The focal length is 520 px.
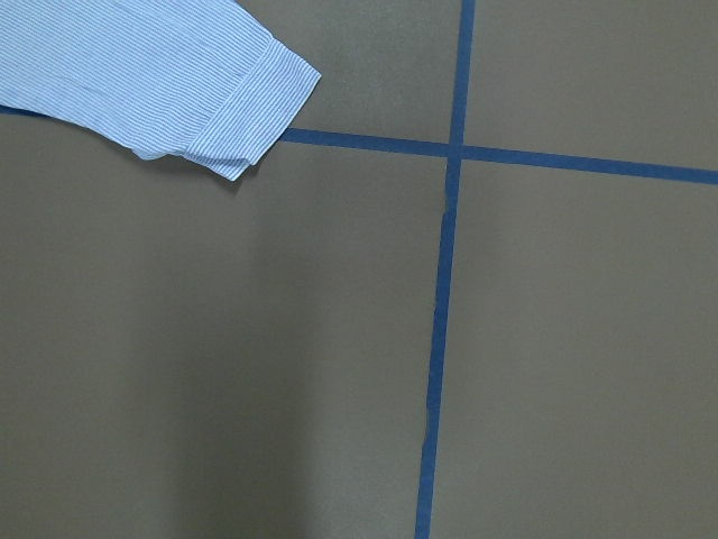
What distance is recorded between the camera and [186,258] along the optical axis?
36.3 cm

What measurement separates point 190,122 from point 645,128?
0.33 m

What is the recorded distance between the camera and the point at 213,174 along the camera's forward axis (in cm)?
36.8

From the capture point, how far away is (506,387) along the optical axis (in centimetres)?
36.2

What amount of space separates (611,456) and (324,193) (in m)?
0.27

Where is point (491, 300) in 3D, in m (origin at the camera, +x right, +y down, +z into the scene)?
(0.093, 0.023, 0.366)

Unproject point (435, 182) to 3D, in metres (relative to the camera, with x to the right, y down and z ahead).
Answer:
(0.054, -0.061, 0.371)

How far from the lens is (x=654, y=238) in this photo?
1.222ft

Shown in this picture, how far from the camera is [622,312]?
36.8 cm

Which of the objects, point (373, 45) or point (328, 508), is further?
point (373, 45)

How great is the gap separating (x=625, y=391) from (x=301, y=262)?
0.805 feet

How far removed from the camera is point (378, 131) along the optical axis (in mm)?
373

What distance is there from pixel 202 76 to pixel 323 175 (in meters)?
0.11

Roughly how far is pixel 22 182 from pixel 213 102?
14.5cm

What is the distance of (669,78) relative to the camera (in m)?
0.38

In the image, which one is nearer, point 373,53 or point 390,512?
point 390,512

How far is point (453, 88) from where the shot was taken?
377mm

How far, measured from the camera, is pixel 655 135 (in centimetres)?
37.8

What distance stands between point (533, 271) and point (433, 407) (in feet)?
0.39

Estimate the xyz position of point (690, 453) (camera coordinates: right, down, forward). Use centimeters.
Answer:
(23.2, 13.0, 36.2)
